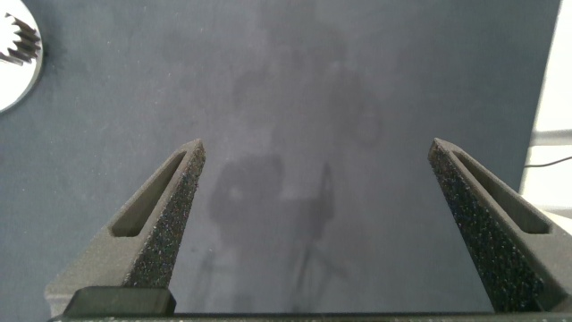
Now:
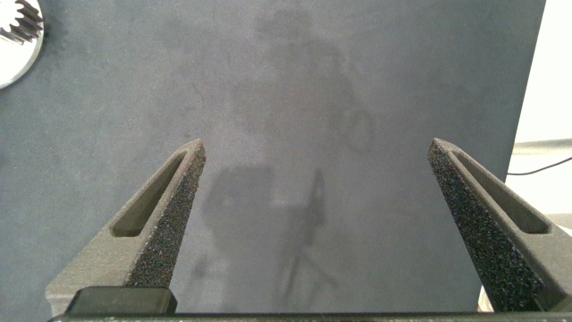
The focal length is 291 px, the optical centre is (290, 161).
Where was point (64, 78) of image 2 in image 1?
[66, 97]
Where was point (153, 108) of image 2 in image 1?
[156, 124]
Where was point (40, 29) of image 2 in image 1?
[39, 48]
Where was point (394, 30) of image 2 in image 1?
[403, 31]
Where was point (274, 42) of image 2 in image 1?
[278, 50]
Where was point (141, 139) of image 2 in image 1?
[146, 156]
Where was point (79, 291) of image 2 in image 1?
on the gripper
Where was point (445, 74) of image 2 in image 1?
[457, 75]
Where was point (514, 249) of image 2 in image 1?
on the gripper
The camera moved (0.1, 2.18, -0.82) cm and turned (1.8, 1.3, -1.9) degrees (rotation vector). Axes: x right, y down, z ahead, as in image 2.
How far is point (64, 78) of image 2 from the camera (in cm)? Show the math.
Same point in image 1: (66, 97)
Lens distortion: small
Without the rotation = (66, 97) rotated by (-1.8, -1.3, 1.9) degrees = (59, 98)
Shift in y = 98 - 78 = 20 px
Pixels from centre = 98 - 161 = -63 px
Depth = (focal length * move down - pixels from centre * move ahead) / shift = (291 * 2.18 - (-63) * (-0.82)) / 20 = (634.38 - 51.66) / 20 = 582.72 / 20 = 29.1 cm
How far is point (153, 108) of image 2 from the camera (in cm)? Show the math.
Same point in image 1: (156, 124)
Lens distortion: small
Without the rotation = (156, 124) rotated by (-1.8, -1.3, 1.9) degrees = (150, 128)
Shift in y = 128 - 108 = 20 px
Pixels from centre = 128 - 161 = -33 px
Depth = (focal length * move down - pixels from centre * move ahead) / shift = (291 * 2.18 - (-33) * (-0.82)) / 20 = (634.38 - 27.06) / 20 = 607.32 / 20 = 30.4 cm
